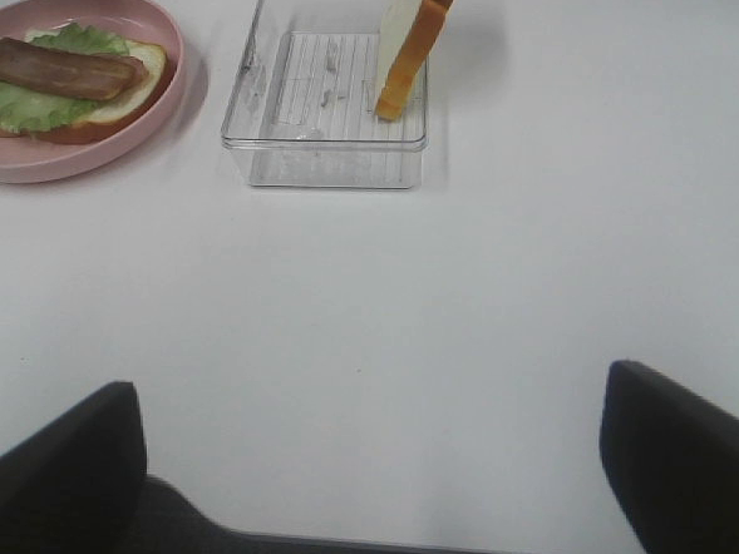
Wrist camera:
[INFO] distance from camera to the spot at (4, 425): 342 mm
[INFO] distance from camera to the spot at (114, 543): 107 mm
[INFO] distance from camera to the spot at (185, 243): 402 mm
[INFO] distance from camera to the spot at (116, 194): 429 mm
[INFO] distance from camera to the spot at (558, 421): 325 mm
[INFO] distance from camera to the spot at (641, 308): 358 mm
